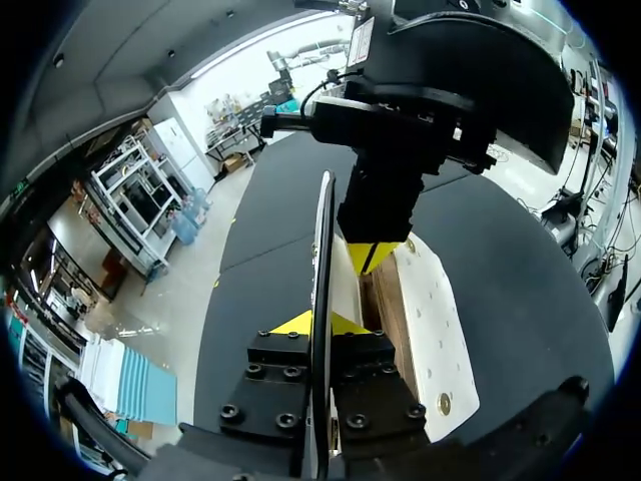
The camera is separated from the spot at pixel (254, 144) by 459.4 cm.
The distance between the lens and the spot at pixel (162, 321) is 178.1 cm.
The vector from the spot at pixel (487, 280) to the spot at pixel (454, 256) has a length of 6.9 cm.
